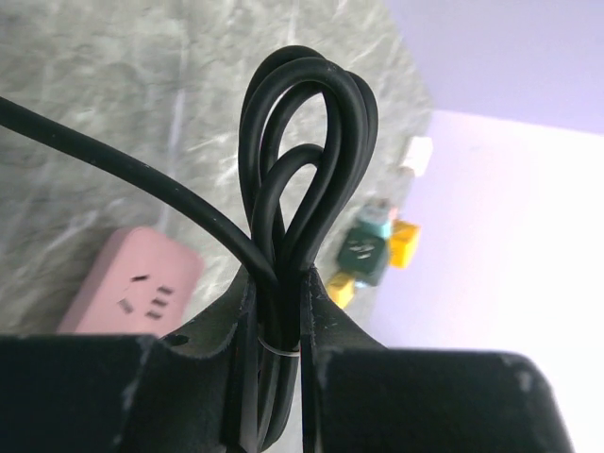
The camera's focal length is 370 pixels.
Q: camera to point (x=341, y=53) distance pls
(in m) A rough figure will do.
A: 0.34 m
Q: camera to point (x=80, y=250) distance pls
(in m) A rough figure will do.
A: 0.18 m
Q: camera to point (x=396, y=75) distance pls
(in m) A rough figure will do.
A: 0.49 m
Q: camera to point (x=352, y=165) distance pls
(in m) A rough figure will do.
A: 0.12 m
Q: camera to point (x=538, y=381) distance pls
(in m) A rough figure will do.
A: 0.03 m
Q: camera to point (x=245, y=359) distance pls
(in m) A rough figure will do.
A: 0.08 m
